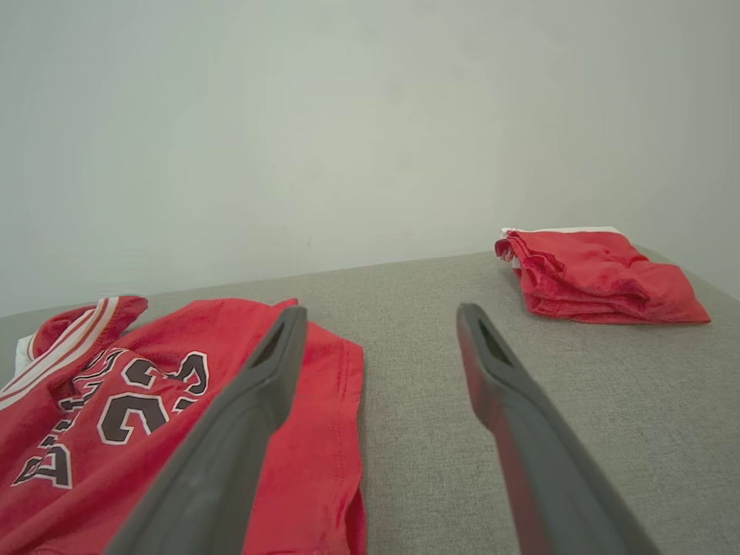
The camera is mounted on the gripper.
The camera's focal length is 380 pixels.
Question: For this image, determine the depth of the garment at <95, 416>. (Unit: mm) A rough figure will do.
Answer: about 284 millimeters

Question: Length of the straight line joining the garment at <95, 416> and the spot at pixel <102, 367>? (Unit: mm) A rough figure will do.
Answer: about 65 millimeters

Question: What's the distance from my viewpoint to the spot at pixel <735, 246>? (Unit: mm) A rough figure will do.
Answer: about 642 millimeters

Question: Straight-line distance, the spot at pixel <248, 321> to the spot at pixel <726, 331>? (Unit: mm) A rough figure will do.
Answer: about 422 millimeters

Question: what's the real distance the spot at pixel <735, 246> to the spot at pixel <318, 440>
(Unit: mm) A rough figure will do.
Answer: about 832 millimeters

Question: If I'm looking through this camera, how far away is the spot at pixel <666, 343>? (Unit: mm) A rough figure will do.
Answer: about 293 millimeters

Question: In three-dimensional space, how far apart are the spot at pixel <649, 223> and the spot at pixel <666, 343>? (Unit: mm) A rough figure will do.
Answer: about 448 millimeters

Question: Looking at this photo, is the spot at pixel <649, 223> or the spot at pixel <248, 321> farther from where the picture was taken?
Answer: the spot at pixel <649, 223>

